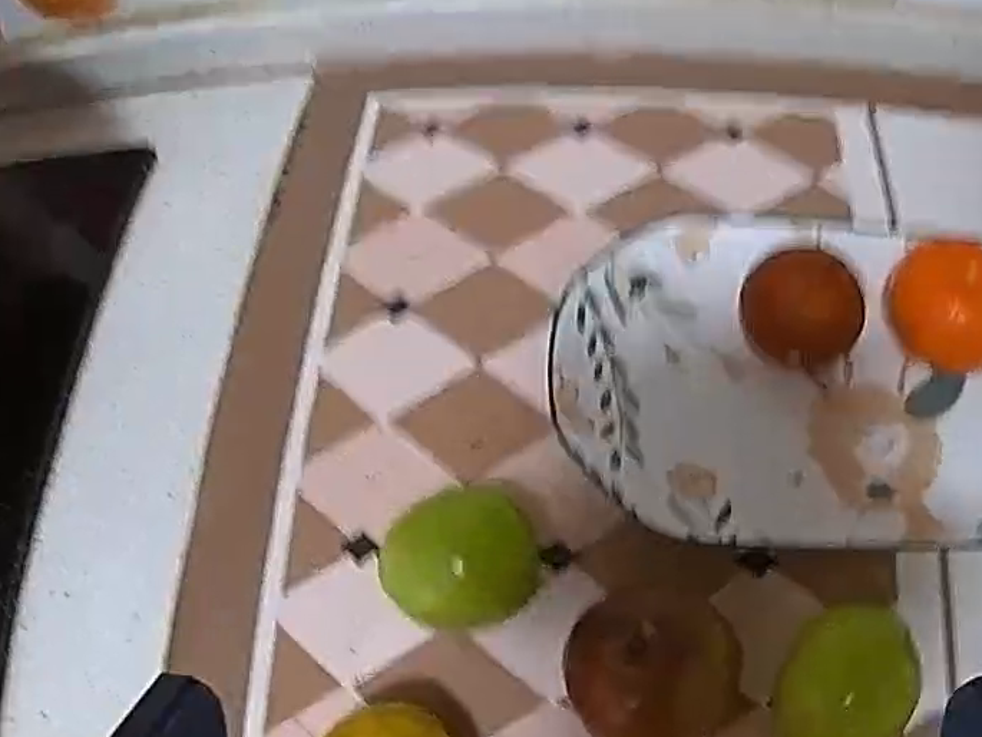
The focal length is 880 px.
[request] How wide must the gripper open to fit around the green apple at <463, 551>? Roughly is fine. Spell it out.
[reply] Six centimetres
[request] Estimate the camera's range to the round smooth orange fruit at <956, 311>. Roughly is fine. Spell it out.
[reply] Thirty-six centimetres
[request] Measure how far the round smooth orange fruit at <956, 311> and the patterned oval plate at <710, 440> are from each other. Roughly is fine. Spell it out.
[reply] Twelve centimetres
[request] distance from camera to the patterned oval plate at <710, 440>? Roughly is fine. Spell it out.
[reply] Thirty-eight centimetres
